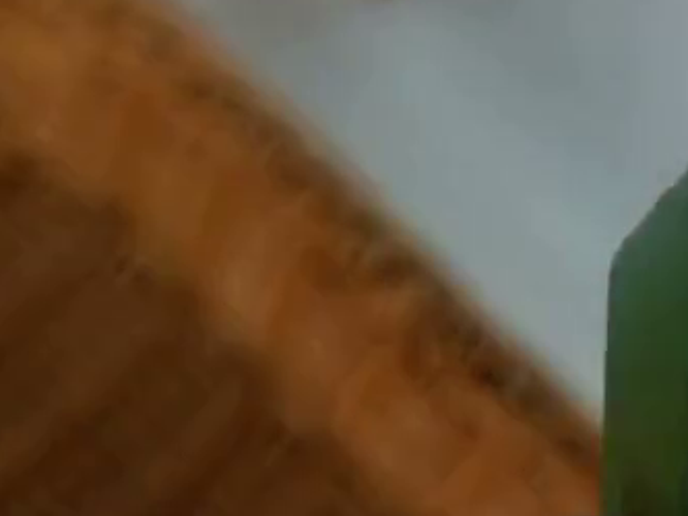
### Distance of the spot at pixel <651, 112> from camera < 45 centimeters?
Yes

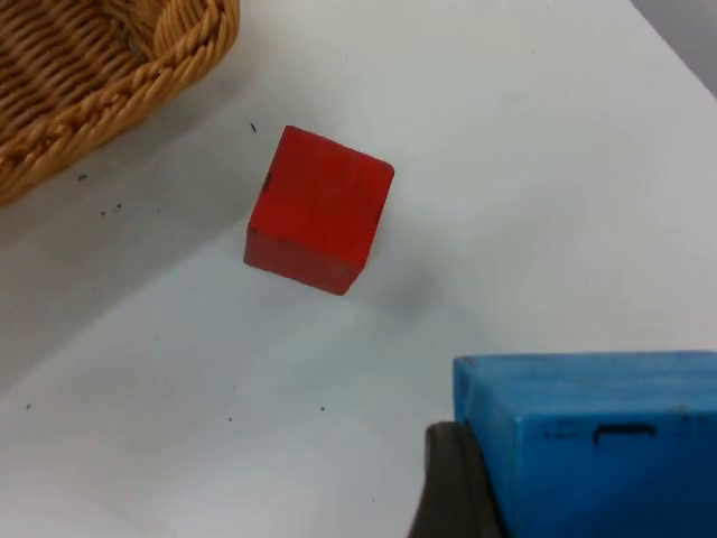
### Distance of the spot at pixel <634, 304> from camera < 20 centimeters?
No

